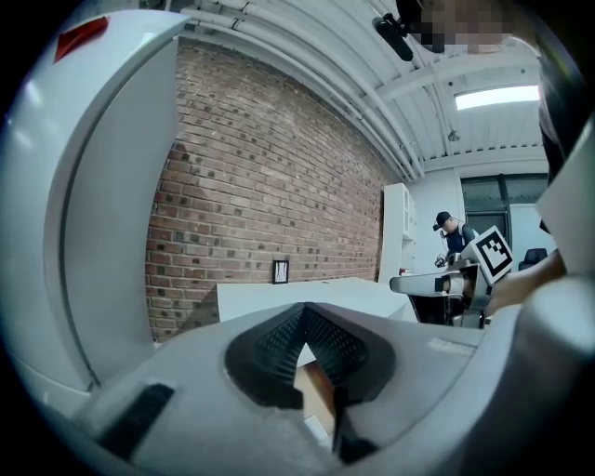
Depth check: is the spot at (350, 317) in front of the spot at (191, 308) from the camera's point of view? (yes/no) Answer: yes
Report the point-to-point distance between the spot at (191, 308) and the spot at (369, 264). Tell me briefly. Answer: Looks like 1747 mm.
Estimate the distance between the camera and the spot at (351, 281). Tell me briefly. Answer: About 1185 mm.
Give me the direct distance from the spot at (322, 107) to the spot at (215, 194). Tell me briefly. Answer: Just about 1365 mm.
Distance of the spot at (192, 290) from the lens? Tell me briefly. Answer: Depth: 599 mm.
Taking depth into account, what's the distance between the spot at (192, 290) and the spot at (350, 317)? Tell me briefly. Answer: approx 840 mm
